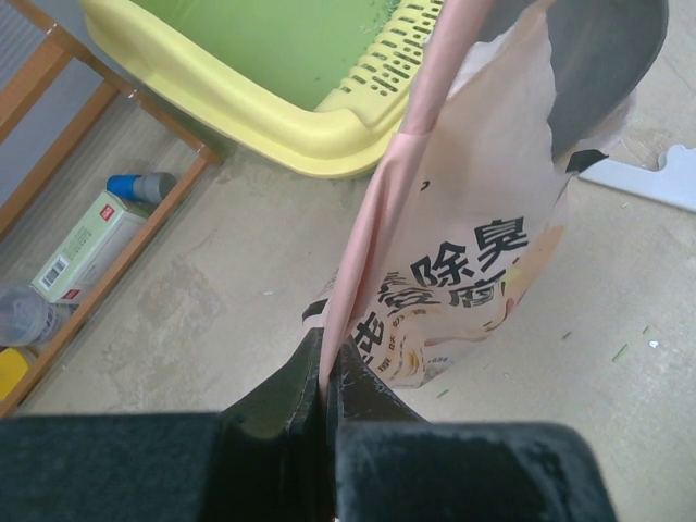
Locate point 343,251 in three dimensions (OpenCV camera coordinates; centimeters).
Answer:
(-1.0, -1.2, 39.0)

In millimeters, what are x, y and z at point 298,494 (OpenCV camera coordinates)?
(-8, 32, 59)

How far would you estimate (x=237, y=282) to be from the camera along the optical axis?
1.338 ft

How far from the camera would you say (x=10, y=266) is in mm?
470

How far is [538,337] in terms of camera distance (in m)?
0.337

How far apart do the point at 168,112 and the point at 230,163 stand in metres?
0.078

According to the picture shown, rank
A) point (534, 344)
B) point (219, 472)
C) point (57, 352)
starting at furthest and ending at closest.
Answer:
point (57, 352) > point (534, 344) > point (219, 472)

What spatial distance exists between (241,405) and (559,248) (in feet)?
1.080

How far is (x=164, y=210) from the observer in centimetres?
40.3

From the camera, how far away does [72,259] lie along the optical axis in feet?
1.272

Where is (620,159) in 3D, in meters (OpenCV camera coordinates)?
(0.223, -0.088, 0.350)

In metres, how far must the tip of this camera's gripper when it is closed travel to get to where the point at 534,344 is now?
0.246

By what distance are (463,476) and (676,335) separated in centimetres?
37.1

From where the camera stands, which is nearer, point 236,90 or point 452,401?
point 236,90

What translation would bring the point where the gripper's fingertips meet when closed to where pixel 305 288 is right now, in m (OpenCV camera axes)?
(-0.036, -0.003, 0.242)

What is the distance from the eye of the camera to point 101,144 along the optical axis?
477 mm

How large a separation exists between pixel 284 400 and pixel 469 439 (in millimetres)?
57

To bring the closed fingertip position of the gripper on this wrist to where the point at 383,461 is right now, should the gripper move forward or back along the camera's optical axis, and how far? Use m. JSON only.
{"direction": "back", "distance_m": 0.116}

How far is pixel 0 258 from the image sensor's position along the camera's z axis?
474 mm

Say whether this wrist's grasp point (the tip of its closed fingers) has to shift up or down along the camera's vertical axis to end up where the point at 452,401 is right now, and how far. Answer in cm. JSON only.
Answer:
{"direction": "down", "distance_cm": 8.6}

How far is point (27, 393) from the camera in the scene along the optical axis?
42.5 cm

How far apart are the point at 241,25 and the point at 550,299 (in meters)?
0.424

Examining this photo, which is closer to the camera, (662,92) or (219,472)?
(219,472)

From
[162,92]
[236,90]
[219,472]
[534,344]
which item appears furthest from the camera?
[162,92]

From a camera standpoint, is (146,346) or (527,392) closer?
(527,392)

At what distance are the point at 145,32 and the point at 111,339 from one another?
290mm

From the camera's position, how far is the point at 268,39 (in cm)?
45.1
